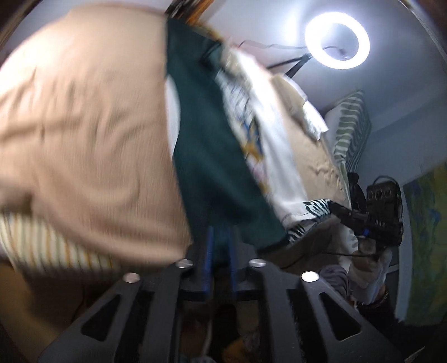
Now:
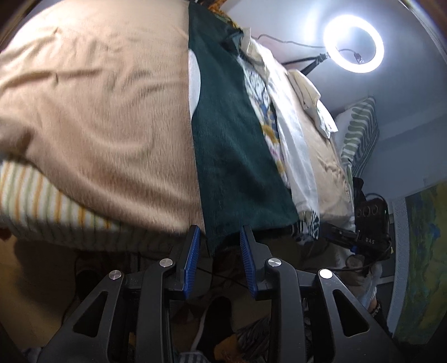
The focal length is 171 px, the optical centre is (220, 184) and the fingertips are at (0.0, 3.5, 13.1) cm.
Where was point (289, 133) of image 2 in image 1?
[274, 146]
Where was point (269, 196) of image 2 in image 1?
[254, 217]
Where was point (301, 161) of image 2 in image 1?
[287, 173]
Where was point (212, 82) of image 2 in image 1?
[191, 109]
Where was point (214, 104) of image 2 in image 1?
[194, 133]
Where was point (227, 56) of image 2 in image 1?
[206, 75]
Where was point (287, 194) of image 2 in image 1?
[271, 213]
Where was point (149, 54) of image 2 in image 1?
[127, 89]
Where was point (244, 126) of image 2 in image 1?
[225, 151]
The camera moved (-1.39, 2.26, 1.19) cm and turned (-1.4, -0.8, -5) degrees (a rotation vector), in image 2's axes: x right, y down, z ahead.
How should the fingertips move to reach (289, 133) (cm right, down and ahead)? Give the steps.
Match in image 1: (274, 146)
Lens distortion: too large to triangulate
Depth ≈ 24.7 cm
Right of the camera ≈ 10.9 cm
Down from the camera ≈ -8.0 cm
From the fingertips = (right, down, depth) − fingertips = (10.9, -8.0, 24.7) − (0.0, 3.5, 13.1) = (10.9, -11.5, 11.6) cm
Would the fingertips close on that exact spot? no
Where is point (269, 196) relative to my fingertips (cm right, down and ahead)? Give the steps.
Match in image 1: (254, 217)
Lens distortion: small
Corrected for the turn = (254, 217) rotated by (1.4, 0.8, 5) degrees = (254, 216)
Parallax in y = 216 − 196 = 20 px
Pixels from centre = 216 − 184 = 32 px
Depth = (focal length × move down − pixels from centre × move ahead) / parallax = (171 × 2.26 − 32 × 1.19) / 20 = (386.46 − 38.08) / 20 = 348.38 / 20 = 17.4 cm
Right of the camera = (x − centre x) × depth / focal length = (269 − 220) × 17.4 / 171 = 5.0 cm
Down from the camera = (y − centre y) × depth / focal length = (196 − 184) × 17.4 / 171 = 1.2 cm
From the fingertips = (right, down, depth) − fingertips = (5.0, 1.2, 17.4) − (0.0, 3.5, 13.1) = (5.0, -2.3, 4.3) cm
Would the fingertips close on that exact spot? no
